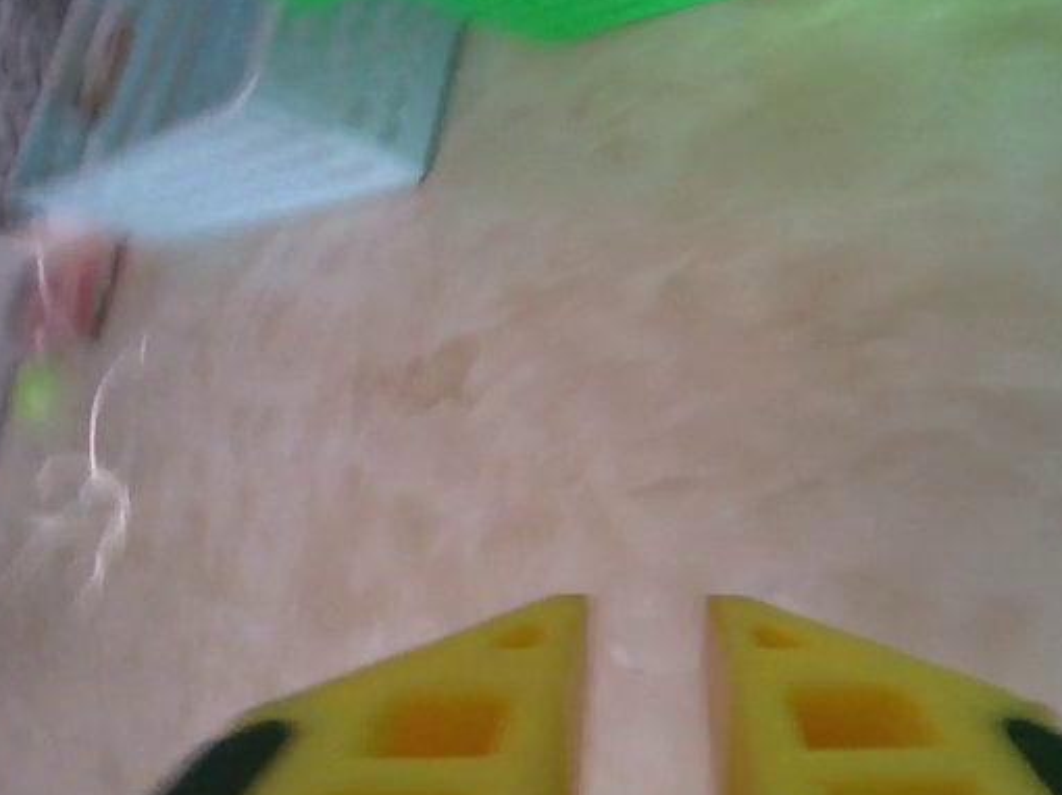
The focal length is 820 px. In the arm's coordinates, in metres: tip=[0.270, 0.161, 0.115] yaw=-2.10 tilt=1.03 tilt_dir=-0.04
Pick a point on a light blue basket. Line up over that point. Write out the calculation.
Light blue basket: at (344, 84)
Where the gripper would land: (957, 651)
Gap right in the image: about -0.179 m
Gap up in the image: about 0.203 m
Image right, in the arm's axes = (cos(yaw), sin(yaw)) = (cos(-2.10), sin(-2.10)) = (-0.505, -0.863)
Image up, in the arm's axes = (-sin(yaw), cos(yaw)) = (0.863, -0.505)
Move = gap right * image right + gap up * image up = -0.179 * (-0.505, -0.863) + 0.203 * (0.863, -0.505) = (0.266, 0.052) m
Target = tip + move = (0.270, 0.161) + (0.266, 0.052) = (0.536, 0.213) m
Distance to move = sqrt(0.266^2 + 0.052^2) = 0.271 m
Lined up to begin with (within 0.02 m)? 0.271 >= 0.02, so no
